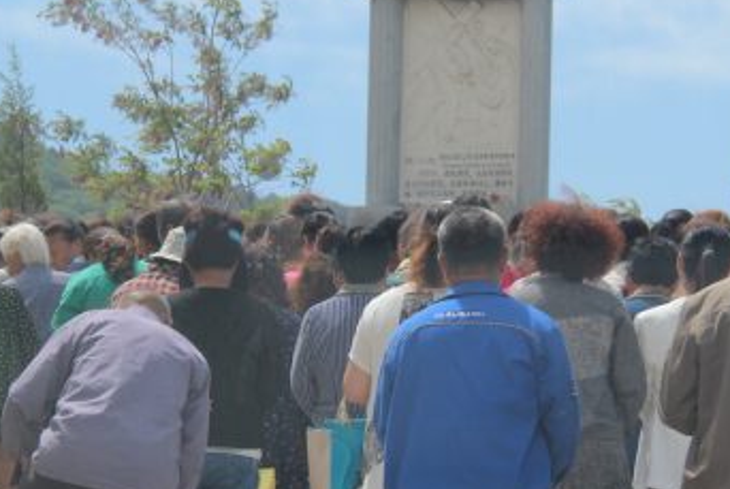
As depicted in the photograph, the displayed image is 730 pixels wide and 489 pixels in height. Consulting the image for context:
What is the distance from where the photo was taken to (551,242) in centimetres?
988

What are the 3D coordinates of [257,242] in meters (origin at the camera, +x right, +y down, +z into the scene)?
(-0.56, -0.01, 13.00)

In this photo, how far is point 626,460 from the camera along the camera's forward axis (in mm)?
10060

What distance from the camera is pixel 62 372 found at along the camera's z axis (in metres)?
9.41

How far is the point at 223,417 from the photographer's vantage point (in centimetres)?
1112

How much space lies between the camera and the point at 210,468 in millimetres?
11105

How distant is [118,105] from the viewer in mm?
32126

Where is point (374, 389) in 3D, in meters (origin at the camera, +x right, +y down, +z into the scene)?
(0.03, 0.50, 8.65)

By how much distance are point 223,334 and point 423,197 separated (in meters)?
12.3

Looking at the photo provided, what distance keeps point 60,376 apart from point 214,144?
22704mm

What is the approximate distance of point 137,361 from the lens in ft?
30.6

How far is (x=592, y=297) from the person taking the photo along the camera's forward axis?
989 centimetres

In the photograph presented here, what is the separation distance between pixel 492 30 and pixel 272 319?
39.0ft

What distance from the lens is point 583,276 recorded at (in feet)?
32.6

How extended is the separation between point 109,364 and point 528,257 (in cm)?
191

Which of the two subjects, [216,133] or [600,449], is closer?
[600,449]

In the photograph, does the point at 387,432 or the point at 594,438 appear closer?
the point at 387,432

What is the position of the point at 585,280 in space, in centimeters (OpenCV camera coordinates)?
(88, 15, 998)

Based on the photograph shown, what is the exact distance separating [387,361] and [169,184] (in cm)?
2397

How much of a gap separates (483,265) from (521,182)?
1441 centimetres

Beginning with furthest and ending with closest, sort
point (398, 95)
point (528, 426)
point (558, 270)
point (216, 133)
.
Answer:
point (216, 133), point (398, 95), point (558, 270), point (528, 426)

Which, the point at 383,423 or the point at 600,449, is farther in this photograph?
the point at 600,449

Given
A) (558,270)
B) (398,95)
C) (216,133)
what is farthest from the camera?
(216,133)
